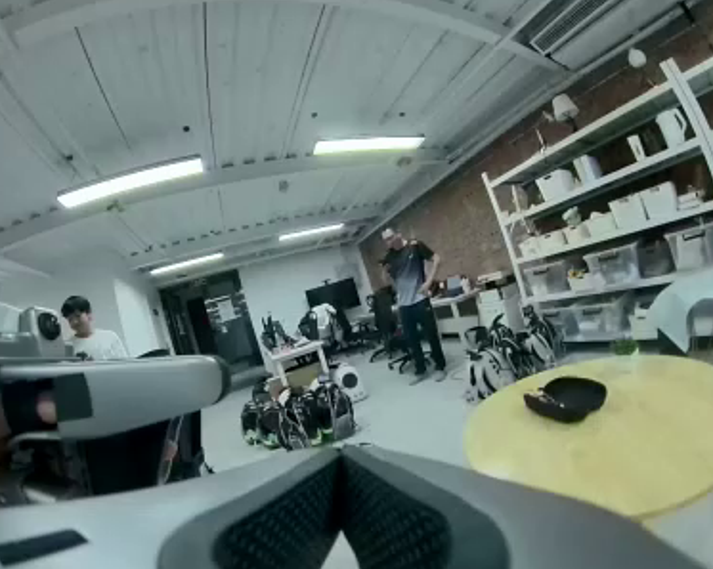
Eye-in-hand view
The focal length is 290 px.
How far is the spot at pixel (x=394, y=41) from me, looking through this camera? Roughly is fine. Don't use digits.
One hundred eighty-seven centimetres
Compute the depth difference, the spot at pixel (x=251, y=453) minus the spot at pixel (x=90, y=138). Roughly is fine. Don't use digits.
Seventy centimetres
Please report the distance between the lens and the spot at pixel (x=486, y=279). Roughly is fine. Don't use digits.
Three hundred forty-seven centimetres
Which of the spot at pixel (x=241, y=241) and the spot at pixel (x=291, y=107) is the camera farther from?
The spot at pixel (x=241, y=241)
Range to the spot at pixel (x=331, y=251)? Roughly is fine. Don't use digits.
Five hundred thirty-nine centimetres
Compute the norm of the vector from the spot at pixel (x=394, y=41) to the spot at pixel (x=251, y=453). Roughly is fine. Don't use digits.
Three hundred sixty-seven centimetres
